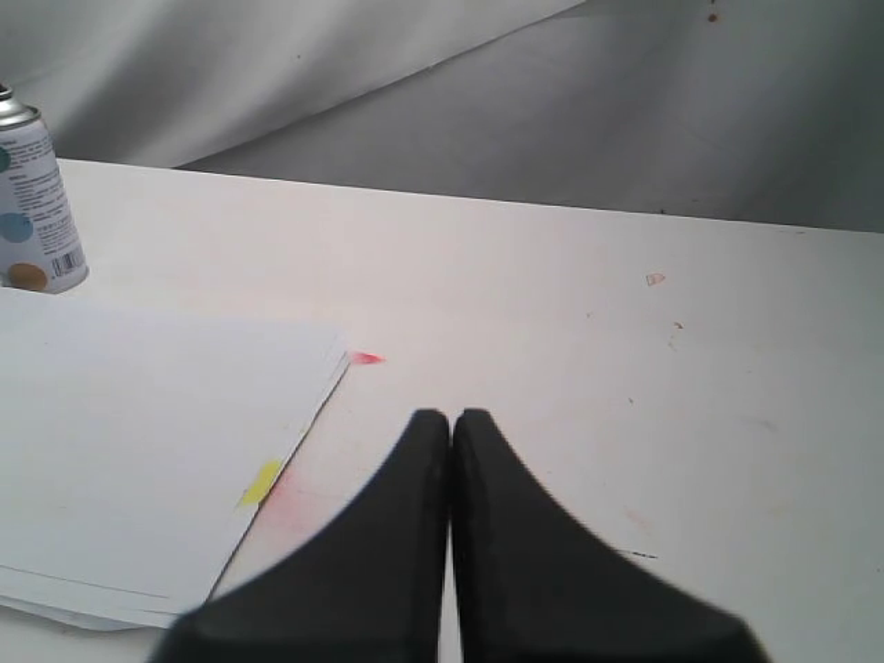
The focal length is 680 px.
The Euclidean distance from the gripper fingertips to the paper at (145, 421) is thirteen inches.
